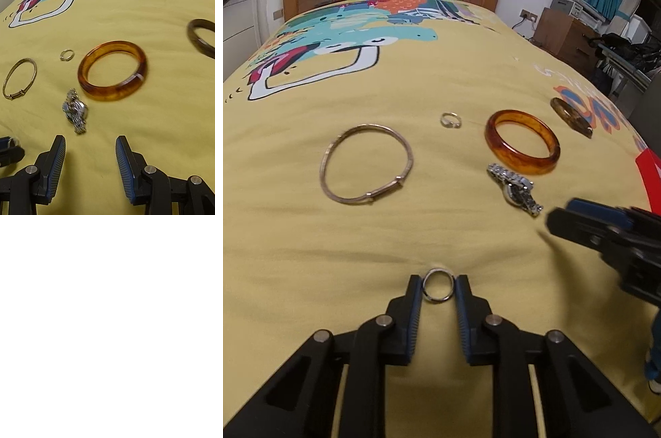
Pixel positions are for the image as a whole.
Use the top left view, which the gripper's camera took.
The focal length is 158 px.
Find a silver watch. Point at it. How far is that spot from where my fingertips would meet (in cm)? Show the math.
Where the fingertips would meet: at (91, 142), depth: about 12.9 cm
Silver watch: at (75, 109), depth: about 15.3 cm
Forward = object depth - fingertip depth = 15.3 - 12.9 = 2.4 cm
Right of the fingertips: about -1.5 cm
Down from the fingertips: about -2.7 cm
Distance = sqrt(forward^2 + right^2 + down^2) = sqrt(2.4^2 + (-1.5)^2 + (-2.7)^2) = 3.9 cm
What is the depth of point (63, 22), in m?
0.265
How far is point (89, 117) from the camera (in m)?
0.146
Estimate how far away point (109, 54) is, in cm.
17.9
